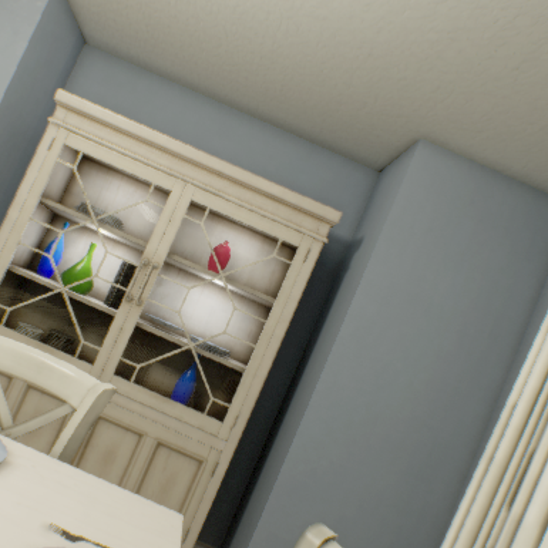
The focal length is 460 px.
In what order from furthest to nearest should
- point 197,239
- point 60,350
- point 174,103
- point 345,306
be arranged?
point 174,103 > point 197,239 > point 345,306 > point 60,350

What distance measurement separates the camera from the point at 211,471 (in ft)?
6.87

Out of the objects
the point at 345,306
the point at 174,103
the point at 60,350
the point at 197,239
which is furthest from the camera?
the point at 174,103

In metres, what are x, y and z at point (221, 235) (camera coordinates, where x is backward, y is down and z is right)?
(-2.61, -0.21, -0.32)

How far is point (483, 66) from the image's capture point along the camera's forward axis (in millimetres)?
1822

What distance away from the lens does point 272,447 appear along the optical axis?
243 centimetres

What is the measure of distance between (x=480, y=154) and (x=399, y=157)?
0.41 m

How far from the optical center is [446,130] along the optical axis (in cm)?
227

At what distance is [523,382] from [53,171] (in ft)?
7.69

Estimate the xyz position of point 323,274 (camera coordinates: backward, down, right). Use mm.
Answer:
(-2796, 8, 276)

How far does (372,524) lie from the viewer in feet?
7.14

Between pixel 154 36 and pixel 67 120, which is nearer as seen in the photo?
pixel 67 120

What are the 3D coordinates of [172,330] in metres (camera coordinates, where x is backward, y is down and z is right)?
(-2.51, 0.33, -0.58)

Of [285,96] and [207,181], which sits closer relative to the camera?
[207,181]

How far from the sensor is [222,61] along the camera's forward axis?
2.38m

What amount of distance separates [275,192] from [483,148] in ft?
3.18

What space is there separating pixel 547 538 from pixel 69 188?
2.60 metres

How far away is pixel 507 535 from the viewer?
163 cm

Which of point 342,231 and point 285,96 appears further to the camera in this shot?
point 342,231

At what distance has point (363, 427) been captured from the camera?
2214mm

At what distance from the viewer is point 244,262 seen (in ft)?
8.58

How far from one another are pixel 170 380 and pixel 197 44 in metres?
1.76

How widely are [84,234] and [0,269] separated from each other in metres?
0.55
